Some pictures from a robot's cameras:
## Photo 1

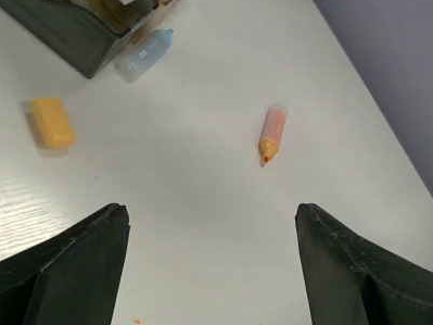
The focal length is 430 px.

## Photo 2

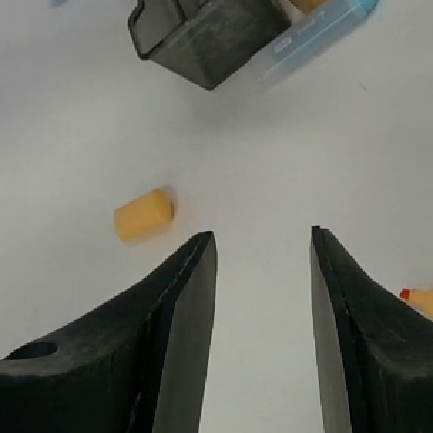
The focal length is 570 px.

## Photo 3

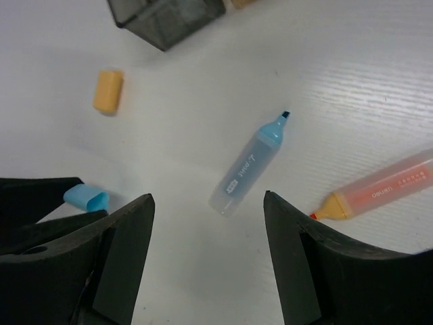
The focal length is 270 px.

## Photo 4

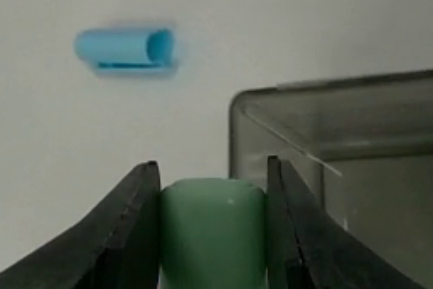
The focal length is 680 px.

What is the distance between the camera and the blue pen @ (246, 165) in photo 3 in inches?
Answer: ~8.8 inches
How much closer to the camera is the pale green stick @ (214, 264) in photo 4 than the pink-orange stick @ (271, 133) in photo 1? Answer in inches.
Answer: 14.9 inches
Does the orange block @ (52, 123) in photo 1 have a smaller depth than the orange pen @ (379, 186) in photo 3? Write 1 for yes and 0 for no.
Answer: 0
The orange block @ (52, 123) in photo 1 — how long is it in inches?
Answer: ~1.7 inches
